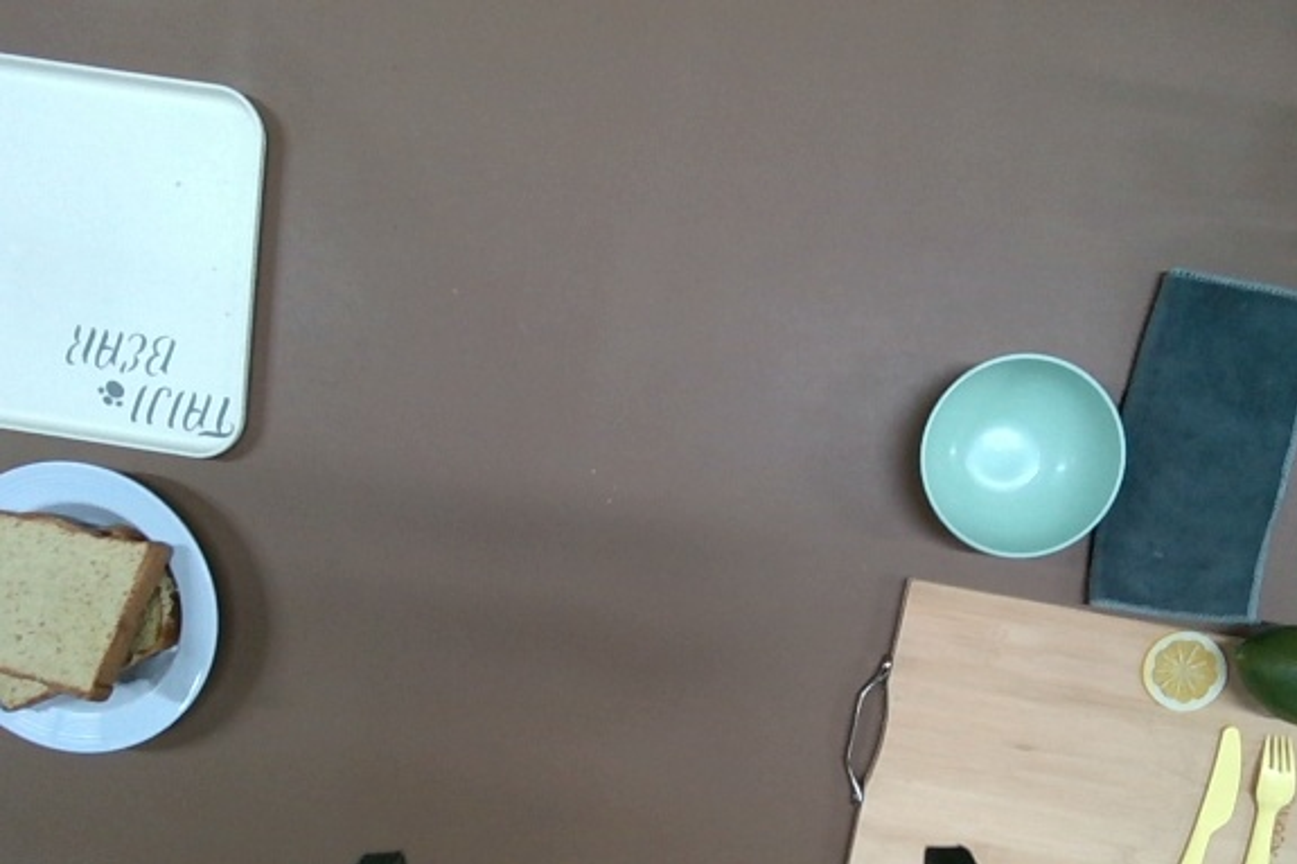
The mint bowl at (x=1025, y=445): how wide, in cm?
13.1 centimeters
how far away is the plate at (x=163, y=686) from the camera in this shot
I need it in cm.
65.2 centimeters
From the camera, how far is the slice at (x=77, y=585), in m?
0.607 meters
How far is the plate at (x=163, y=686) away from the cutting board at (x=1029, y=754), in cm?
64.7 centimeters
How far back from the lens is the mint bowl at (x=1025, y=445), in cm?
60.5 centimeters
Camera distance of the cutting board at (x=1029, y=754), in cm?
63.4 centimeters
